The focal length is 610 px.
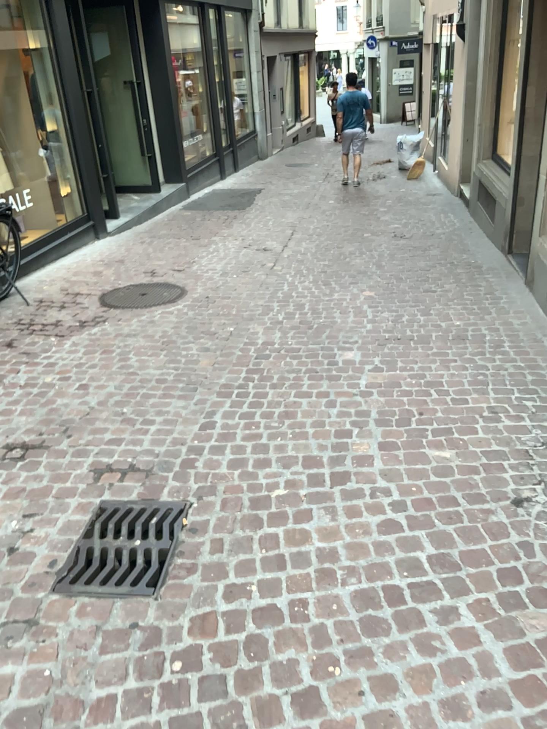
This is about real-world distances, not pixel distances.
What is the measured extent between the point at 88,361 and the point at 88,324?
727 mm

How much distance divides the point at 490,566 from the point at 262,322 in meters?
2.76

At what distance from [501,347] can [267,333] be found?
1542mm

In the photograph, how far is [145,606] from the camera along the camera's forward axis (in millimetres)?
2043

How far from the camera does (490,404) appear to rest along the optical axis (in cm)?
309

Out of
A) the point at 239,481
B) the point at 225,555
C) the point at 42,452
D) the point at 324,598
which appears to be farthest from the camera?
the point at 42,452

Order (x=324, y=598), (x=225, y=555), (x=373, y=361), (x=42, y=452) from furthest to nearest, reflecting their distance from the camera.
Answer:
(x=373, y=361) > (x=42, y=452) > (x=225, y=555) > (x=324, y=598)

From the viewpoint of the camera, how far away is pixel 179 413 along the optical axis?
3270 mm

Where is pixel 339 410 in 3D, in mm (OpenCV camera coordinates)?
(347, 278, 3174)

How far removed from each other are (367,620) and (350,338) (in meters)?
2.39

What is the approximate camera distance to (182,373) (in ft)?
12.3

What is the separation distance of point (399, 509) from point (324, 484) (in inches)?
13.5

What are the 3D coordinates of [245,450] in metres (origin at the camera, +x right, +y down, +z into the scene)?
(-0.13, 0.44, 2.89)

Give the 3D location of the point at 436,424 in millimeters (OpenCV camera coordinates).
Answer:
(791, 328, 2953)

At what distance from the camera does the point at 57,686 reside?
5.84 ft

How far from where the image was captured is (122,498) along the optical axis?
2613mm

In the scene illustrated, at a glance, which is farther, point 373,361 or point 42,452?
point 373,361

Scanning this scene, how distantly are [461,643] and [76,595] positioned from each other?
4.16 feet

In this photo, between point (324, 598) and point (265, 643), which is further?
point (324, 598)

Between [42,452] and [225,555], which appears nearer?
[225,555]

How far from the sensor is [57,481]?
2.74 m

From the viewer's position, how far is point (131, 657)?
1.84 meters

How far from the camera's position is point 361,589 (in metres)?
2.02
